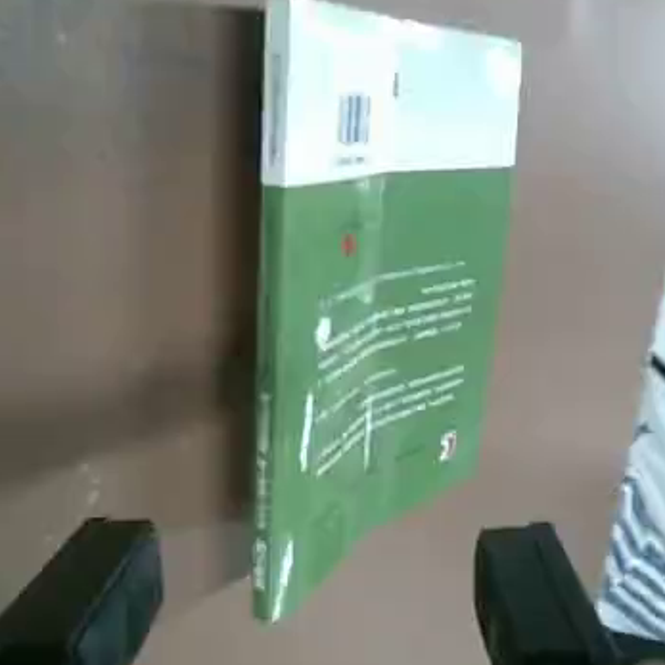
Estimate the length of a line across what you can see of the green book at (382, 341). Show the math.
Physical size ≈ 23.6 cm
Endpoints: (376, 526), (394, 18)
Size in the image = √((394 − 376)² + (526 − 18)²) = 508 px
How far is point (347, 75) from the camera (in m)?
0.272
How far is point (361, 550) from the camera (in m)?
0.401
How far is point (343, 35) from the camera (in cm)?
26.4
